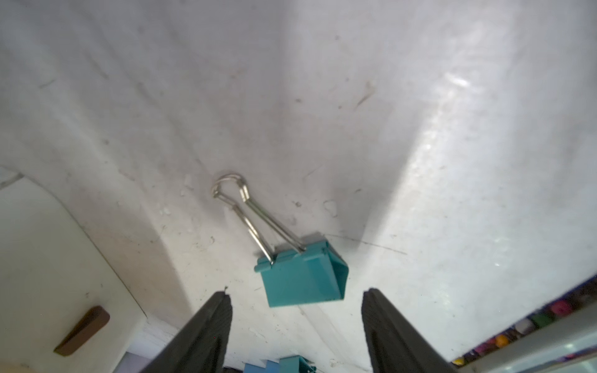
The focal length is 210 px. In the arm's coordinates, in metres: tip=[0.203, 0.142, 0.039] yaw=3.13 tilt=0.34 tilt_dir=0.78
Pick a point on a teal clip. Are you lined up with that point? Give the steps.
Teal clip: at (302, 274)
Spot straight below the gripper: (305, 259)
Offset right in the picture: about 0.000 m
Offset up in the picture: about -0.009 m
Picture right, in the arm's axes = (cos(yaw), sin(yaw)) = (cos(3.13), sin(3.13)) = (-1.000, 0.012)
Picture up, in the arm's axes = (-sin(yaw), cos(yaw)) = (-0.012, -1.000)
Move = offset right * picture right + offset up * picture up = 0.000 * (-1.000, 0.012) + (-0.009) * (-0.012, -1.000) = (0.000, 0.009) m
Goal = tip + move = (0.203, 0.142) + (0.000, 0.009) = (0.203, 0.151) m
Length of the move = sqrt(0.000^2 + 0.009^2) = 0.009 m
Lined up (within 0.02 m)? 0.009 < 0.02, so yes
